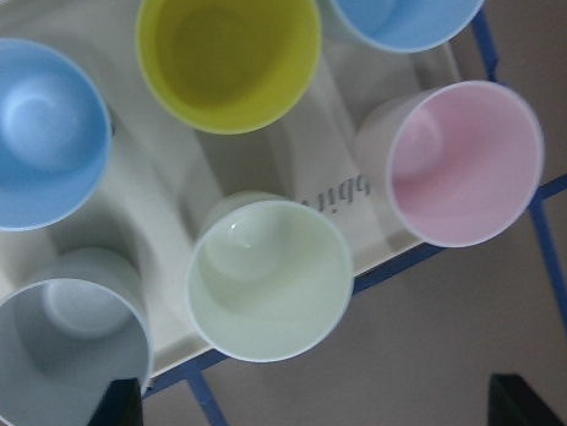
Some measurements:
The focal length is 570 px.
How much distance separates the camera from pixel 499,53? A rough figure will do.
approximately 34 centimeters
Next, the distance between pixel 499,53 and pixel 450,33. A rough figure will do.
approximately 12 centimeters
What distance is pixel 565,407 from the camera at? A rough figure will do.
approximately 41 centimeters
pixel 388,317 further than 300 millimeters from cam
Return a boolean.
true
